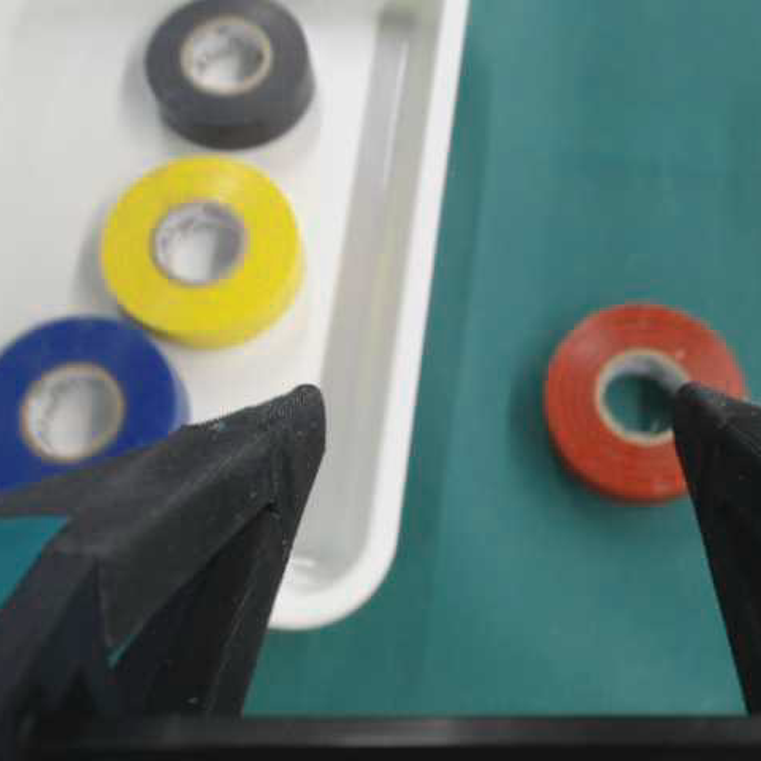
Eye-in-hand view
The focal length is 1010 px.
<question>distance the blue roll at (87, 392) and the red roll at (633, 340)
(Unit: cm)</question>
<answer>20.9 cm.</answer>
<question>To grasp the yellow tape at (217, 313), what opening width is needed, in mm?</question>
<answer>76 mm.</answer>
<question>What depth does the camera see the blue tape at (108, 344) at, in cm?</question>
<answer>37.1 cm.</answer>
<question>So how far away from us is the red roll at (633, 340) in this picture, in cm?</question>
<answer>37.9 cm.</answer>
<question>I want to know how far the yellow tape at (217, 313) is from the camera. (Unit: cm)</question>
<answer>37.6 cm.</answer>
